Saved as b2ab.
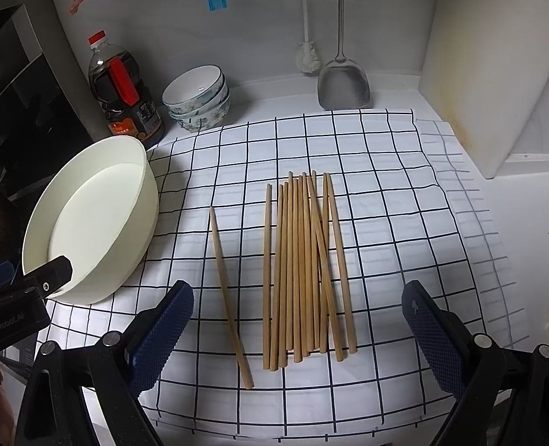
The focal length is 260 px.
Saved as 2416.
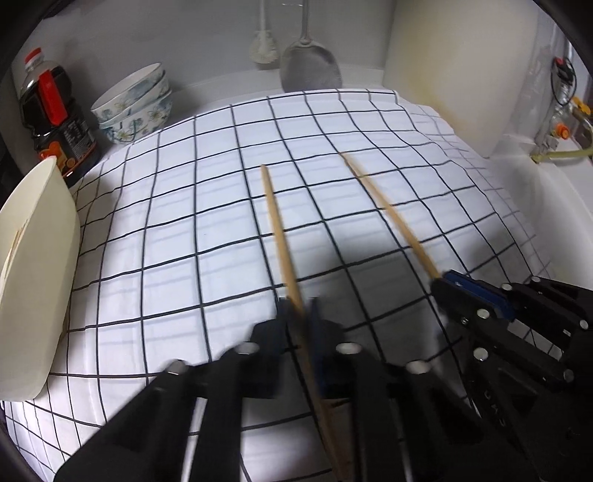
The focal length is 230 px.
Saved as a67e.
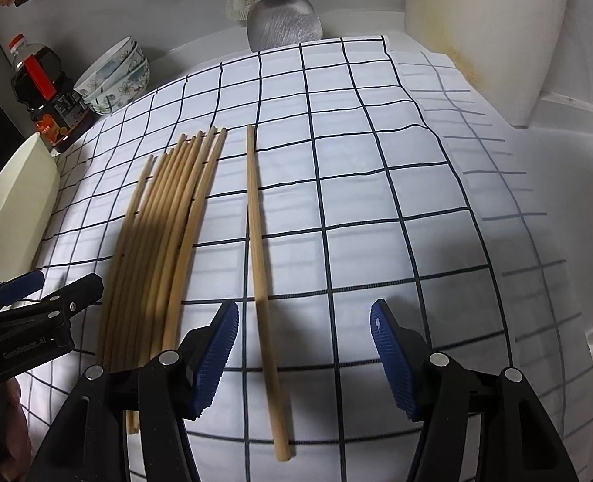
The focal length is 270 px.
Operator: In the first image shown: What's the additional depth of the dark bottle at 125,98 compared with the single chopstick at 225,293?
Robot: 8.4 centimetres more distance.
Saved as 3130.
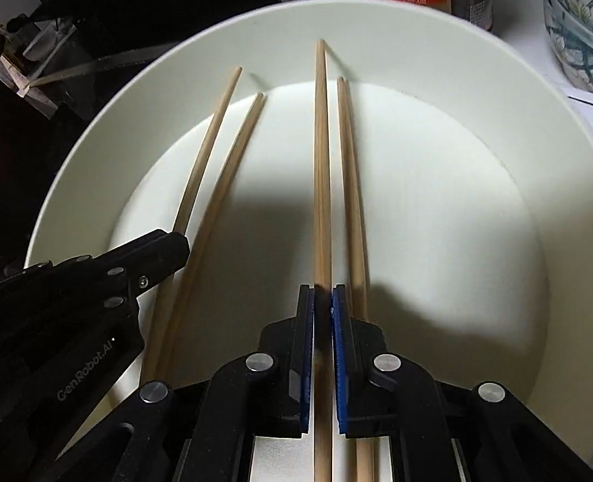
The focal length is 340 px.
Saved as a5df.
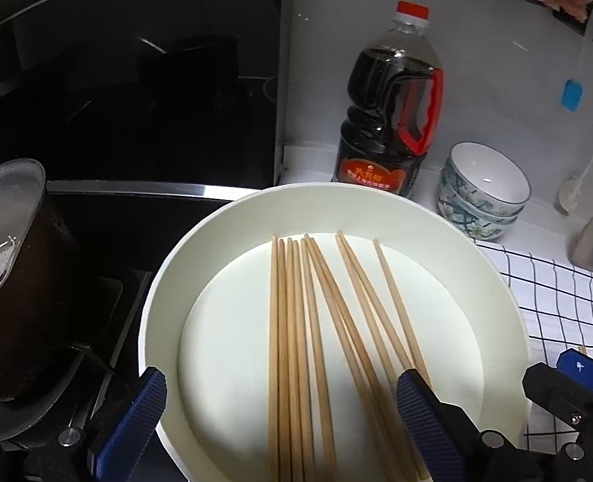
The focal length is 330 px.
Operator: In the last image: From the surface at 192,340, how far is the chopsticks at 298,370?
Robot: ~8.8 centimetres
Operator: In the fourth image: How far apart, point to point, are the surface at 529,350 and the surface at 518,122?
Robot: I'd say 9.9 centimetres.
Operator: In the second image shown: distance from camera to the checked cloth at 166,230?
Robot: 16.3 centimetres or so.
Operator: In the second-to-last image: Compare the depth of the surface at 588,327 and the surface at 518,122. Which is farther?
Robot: The farther one is the surface at 518,122.
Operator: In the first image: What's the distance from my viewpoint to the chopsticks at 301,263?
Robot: 29.8 centimetres.
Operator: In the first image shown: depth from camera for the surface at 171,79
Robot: Looks like 45.3 centimetres.
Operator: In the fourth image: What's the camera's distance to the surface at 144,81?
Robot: The depth is 18.3 centimetres.
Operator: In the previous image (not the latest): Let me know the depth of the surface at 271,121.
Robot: Roughly 19.9 centimetres.
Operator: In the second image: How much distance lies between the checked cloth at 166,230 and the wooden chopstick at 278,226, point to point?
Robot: Estimated: 9.2 centimetres.
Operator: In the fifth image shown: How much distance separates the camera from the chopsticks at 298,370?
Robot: Approximately 23.0 centimetres.
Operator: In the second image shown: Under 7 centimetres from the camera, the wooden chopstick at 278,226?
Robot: No
